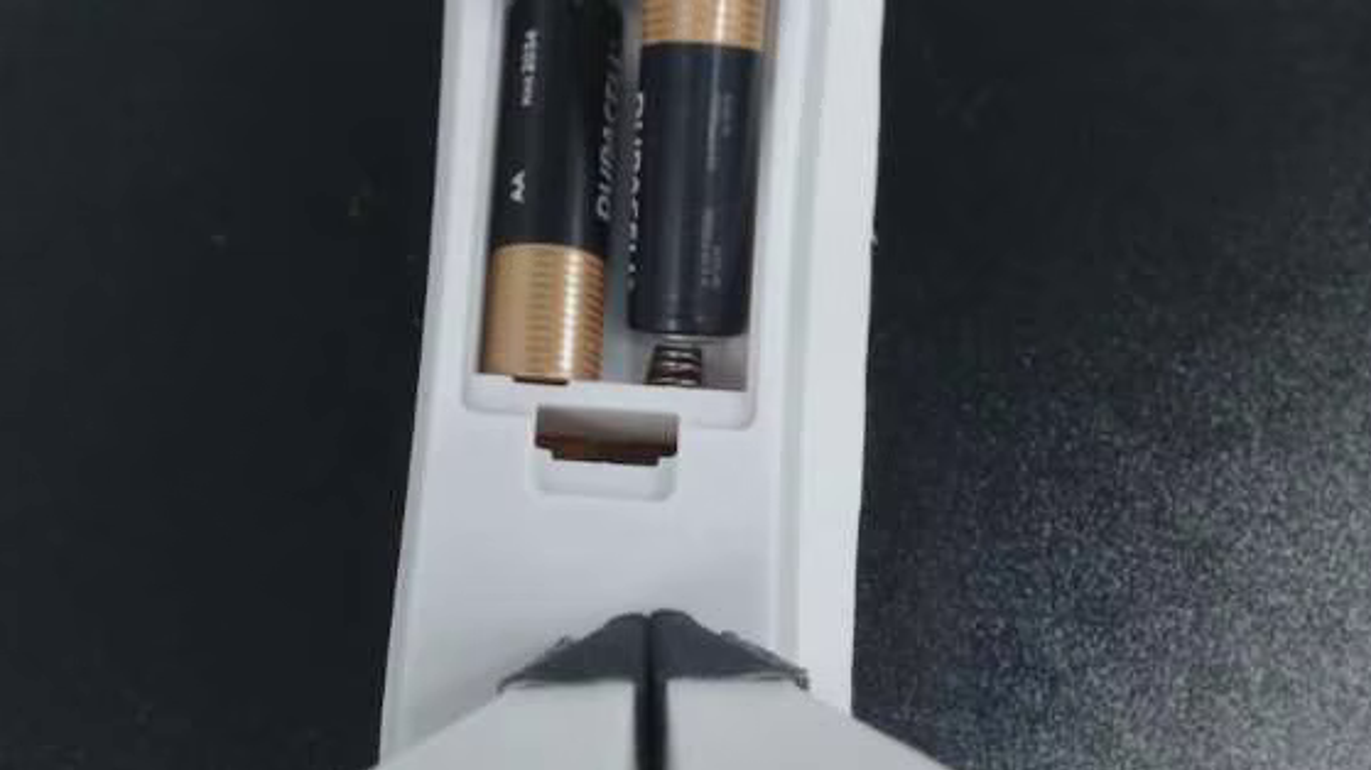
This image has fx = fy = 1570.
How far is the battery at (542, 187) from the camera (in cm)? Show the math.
True size ≈ 1.4 cm
Opposite edges: (496, 184), (613, 193)
Size in the image = √((613 - 496)² + (193 - 184)²) = 117 px
Distance from the camera = focal length · true size / size in the image = 1570 · 1.4 / 117 = 18.8 cm
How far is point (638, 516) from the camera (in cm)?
16.5
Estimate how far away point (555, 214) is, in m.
0.17
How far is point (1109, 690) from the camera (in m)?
0.19
